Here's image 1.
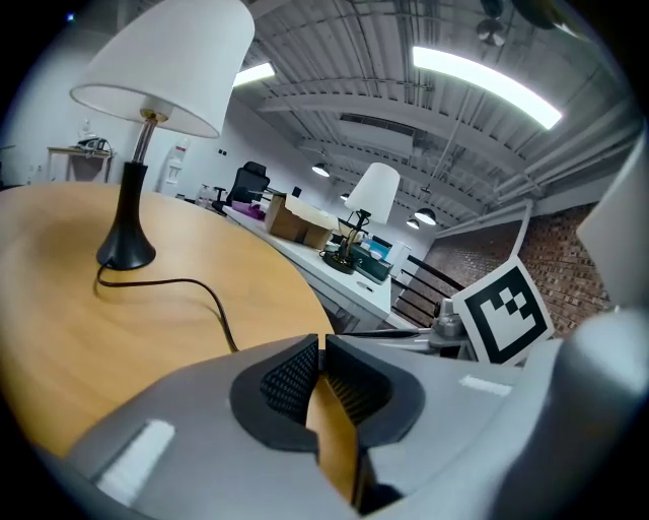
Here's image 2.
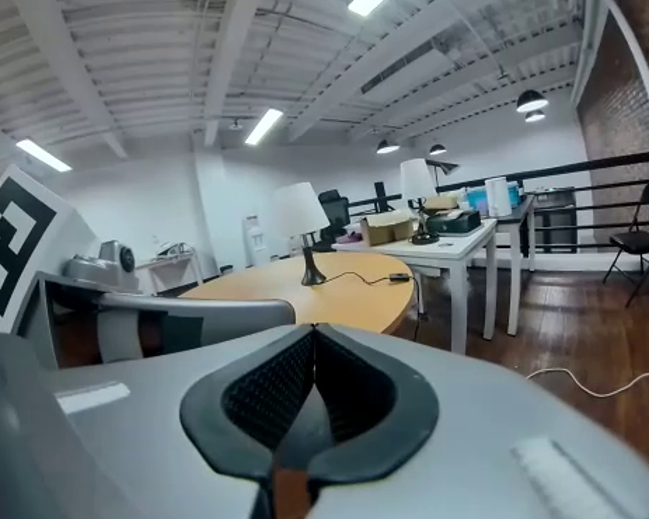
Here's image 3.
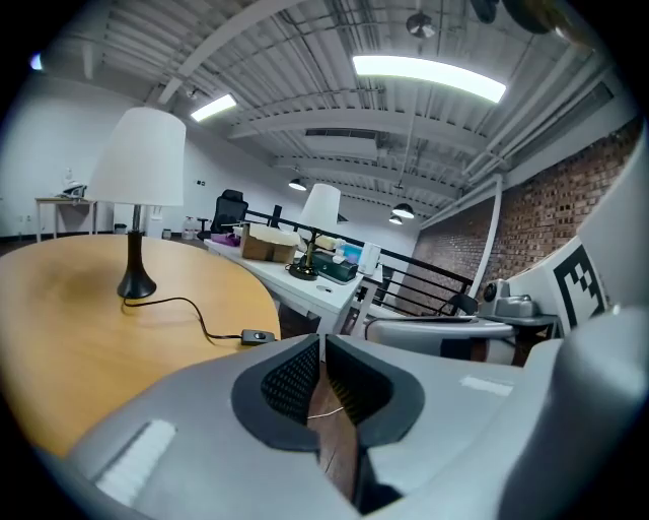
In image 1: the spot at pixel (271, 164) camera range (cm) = 388.1
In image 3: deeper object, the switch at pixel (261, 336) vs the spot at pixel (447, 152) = spot at pixel (447, 152)
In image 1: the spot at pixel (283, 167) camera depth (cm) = 426.8
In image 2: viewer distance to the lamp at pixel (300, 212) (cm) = 66.2
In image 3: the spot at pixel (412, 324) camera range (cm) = 9.9
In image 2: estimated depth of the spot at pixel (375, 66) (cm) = 199.5
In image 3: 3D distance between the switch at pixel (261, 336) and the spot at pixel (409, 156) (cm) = 326.9
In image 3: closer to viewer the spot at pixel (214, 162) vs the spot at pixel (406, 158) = spot at pixel (406, 158)
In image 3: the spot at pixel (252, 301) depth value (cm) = 37.0
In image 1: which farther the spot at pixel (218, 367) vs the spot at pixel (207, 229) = spot at pixel (207, 229)
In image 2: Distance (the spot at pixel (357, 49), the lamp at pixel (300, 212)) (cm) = 286.1
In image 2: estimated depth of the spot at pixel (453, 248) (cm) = 75.4
